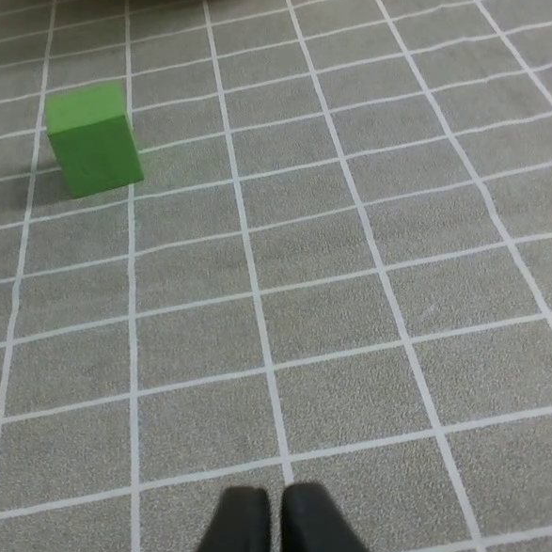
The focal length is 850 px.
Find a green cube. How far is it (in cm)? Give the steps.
Position in the image: (91, 140)
Edge pixels: (80, 90), (103, 190)
Span in the image = sqrt((103 - 80)^2 + (190 - 90)^2) = 103 px
Real span: about 4.4 cm
Distance from the camera = focal length * real span / span in the image = 850 * 4.4 / 103 = 36.3 cm
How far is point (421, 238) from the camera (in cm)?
32.1
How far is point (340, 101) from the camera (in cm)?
40.0
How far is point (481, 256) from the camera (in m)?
0.309
